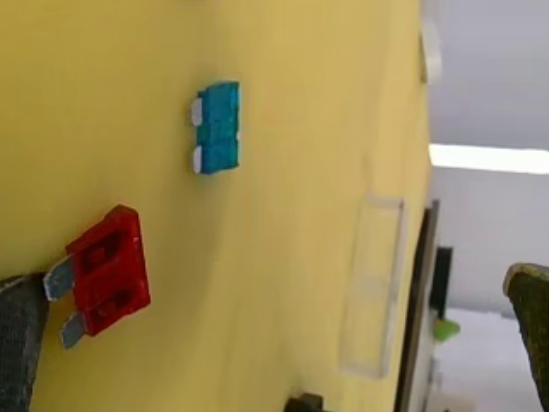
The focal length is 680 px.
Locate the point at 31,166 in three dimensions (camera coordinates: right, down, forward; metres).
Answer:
(-0.033, -0.005, 0.087)

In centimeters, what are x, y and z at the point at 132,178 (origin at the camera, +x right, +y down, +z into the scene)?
(-2.5, -0.5, 11.4)

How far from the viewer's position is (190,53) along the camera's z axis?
0.434ft

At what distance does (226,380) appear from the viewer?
170 millimetres

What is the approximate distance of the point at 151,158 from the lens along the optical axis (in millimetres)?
120

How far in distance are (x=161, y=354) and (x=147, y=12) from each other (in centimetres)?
6.5

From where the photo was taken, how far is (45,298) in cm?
9.0

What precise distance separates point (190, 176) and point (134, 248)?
0.117 feet

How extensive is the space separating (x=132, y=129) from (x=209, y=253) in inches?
1.80

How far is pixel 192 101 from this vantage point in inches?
5.31

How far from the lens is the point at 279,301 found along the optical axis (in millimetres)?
210

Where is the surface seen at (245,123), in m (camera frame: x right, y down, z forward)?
(-0.008, -0.020, 0.163)

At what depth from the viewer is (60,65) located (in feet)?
0.299

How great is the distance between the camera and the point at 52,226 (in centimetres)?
9.3

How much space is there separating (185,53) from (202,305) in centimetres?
5.5

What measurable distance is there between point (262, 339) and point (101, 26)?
12.0 cm

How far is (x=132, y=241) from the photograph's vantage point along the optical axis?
10.4 cm
